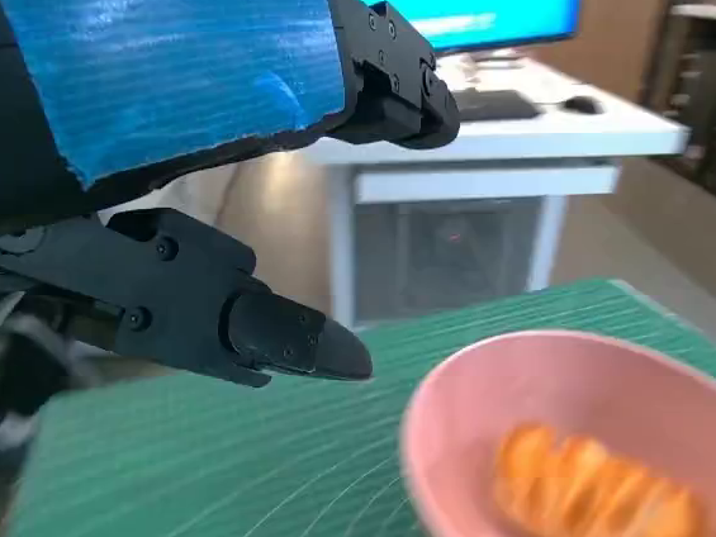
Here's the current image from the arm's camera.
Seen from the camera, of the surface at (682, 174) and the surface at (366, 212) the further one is the surface at (682, 174).
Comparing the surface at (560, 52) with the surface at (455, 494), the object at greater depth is the surface at (560, 52).
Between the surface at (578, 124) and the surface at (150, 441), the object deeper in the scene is the surface at (578, 124).
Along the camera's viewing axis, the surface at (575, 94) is 111.8 centimetres out.
